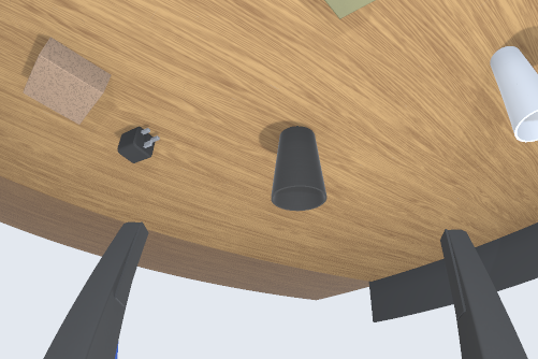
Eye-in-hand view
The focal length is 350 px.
How much more must the gripper move forward for its fingers to be level with the box seen at (66, 82)?
[a] 160 millimetres
[b] 262 millimetres
b
Which way should I jog the tool to line it up with the cup seen at (525, 96), left or right?
[a] left
[b] right
b
From the wrist camera view, is the spot at (413, 2) on the gripper's left side?
[a] No
[b] Yes
a
you're the gripper. is the cup seen at (297, 171) less than 880 millimetres from your fingertips?
[a] Yes
[b] No
a
Left or right of the claw is the box seen at (66, 82)?
[a] right
[b] left
b
Am I to the right of the spot at (441, 22), meaning I should slide left?
[a] Yes
[b] No
b
How big is the gap between the gripper tips and the spot at (187, 67)?
[a] 367 millimetres
[b] 233 millimetres
[c] 148 millimetres
a
Is the gripper going to be short of the cup seen at (525, 96) even after moving 600 millimetres in the direction it points?
[a] No
[b] Yes
a
